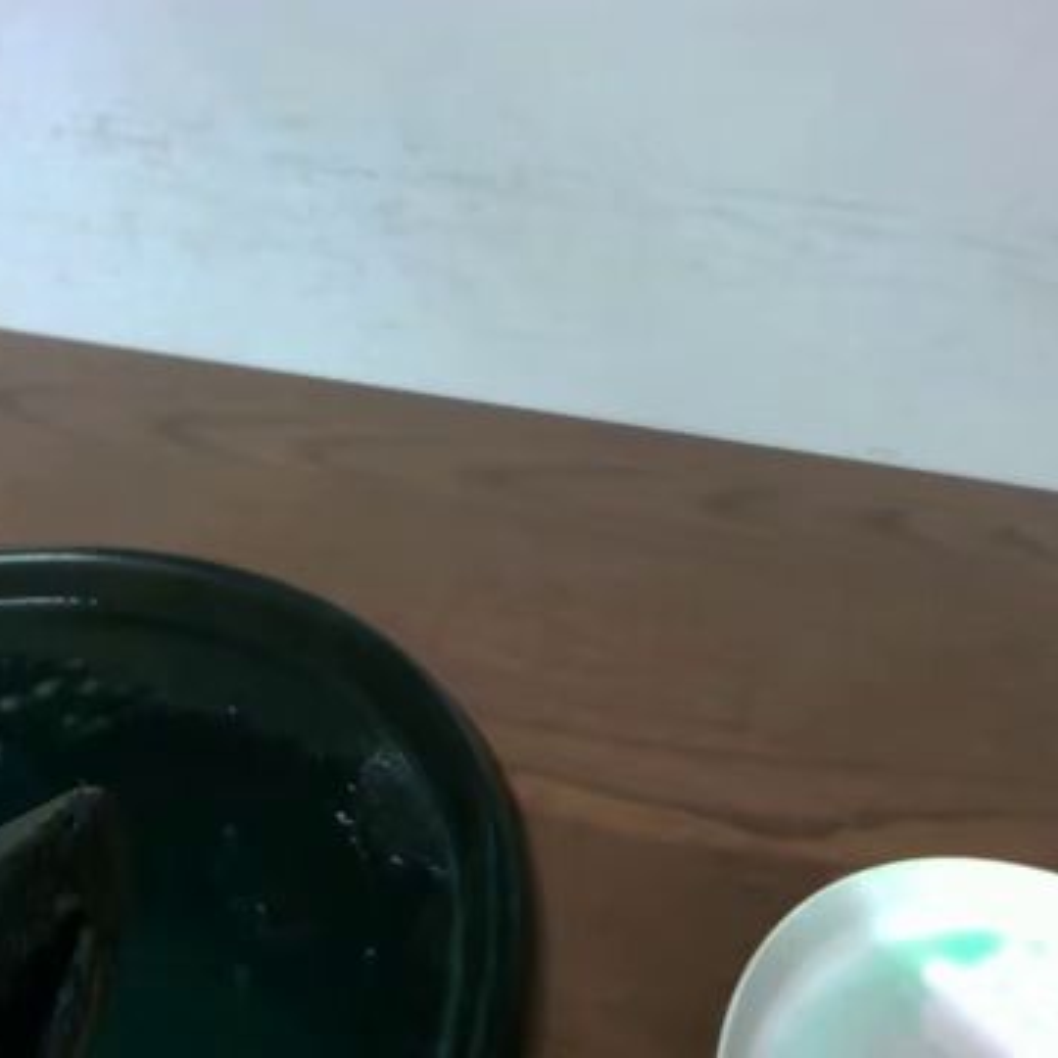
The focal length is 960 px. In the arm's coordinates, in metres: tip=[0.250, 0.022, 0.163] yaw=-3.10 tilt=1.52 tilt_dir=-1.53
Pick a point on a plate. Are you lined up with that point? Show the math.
Plate: pixel (933, 977)
Where the gripper would land if lowered vertically: below the image
Gap right in the image ≈ 0.111 m
Gap up in the image ≈ 0.114 m
Image right, in the arm's axes = (cos(yaw), sin(yaw)) = (cos(-3.10), sin(-3.10)) = (-0.999, -0.042)
Image up, in the arm's axes = (-sin(yaw), cos(yaw)) = (0.042, -0.999)
Move = gap right · image right + gap up · image up = 0.111 · (-0.999, -0.042) + 0.114 · (0.042, -0.999) = (-0.106, -0.119) m
Target = tip + move = (0.250, 0.022) + (-0.106, -0.119) = (0.144, -0.097) m
Length of the move = √((-0.106)² + (-0.119)²) = 0.159 m
Lined up (within 0.02 m)? 0.159 ≥ 0.02, so no
